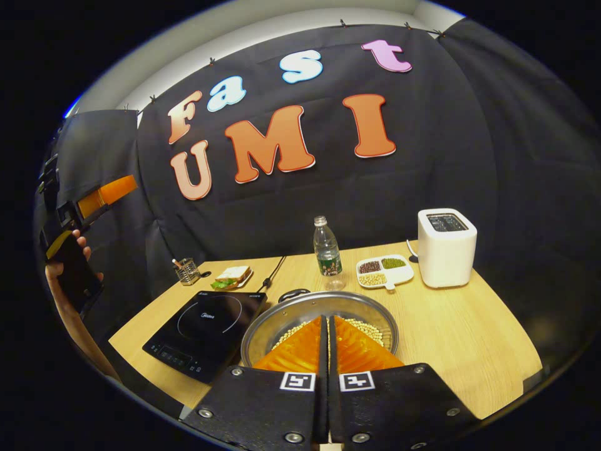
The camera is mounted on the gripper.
### From the wooden counter at (x=475, y=338), how far is the cooktop at (x=206, y=332)?
approximately 51.8 centimetres

### Estimate the true distance between the surface at (x=300, y=272) and the surface at (x=328, y=109).
approximately 62.2 centimetres

### From where this photo was taken, how far away is the wooden counter at (x=475, y=338)?
approximately 17.8 centimetres

### Which is nearer to us in this shot, the surface at (x=300, y=272) or the surface at (x=423, y=302)?
the surface at (x=423, y=302)

